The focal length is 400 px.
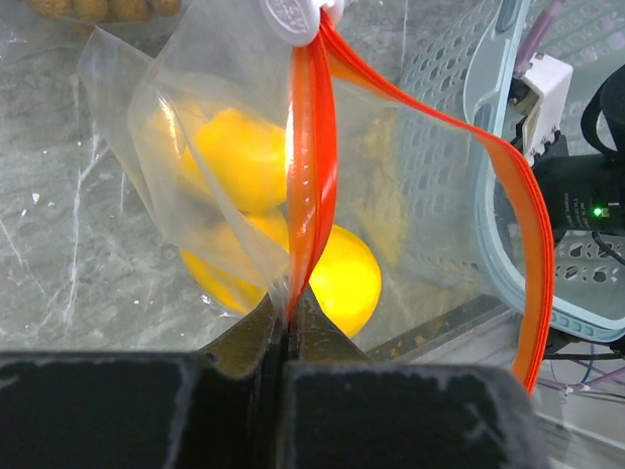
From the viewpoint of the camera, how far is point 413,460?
29 millimetres

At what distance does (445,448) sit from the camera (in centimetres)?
2.9

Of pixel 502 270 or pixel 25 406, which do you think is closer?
pixel 25 406

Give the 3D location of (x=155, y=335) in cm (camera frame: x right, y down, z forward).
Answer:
(-12.3, 7.9, 30.7)

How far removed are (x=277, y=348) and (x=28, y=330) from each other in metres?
0.27

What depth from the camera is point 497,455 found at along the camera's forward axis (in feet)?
0.10

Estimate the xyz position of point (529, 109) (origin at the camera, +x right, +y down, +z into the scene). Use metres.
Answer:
(0.154, -0.089, 0.279)

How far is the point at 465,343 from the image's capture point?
1.505 ft

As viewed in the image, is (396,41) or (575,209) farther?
(396,41)

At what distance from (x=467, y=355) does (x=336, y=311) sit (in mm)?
307

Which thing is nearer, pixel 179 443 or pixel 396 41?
pixel 179 443

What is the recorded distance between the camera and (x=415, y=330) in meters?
0.43

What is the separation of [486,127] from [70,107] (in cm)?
29.2

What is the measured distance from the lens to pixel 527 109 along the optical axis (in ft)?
0.92

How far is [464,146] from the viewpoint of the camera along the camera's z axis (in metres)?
0.26

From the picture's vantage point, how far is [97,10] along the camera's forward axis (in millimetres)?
228

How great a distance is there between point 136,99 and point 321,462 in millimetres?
333
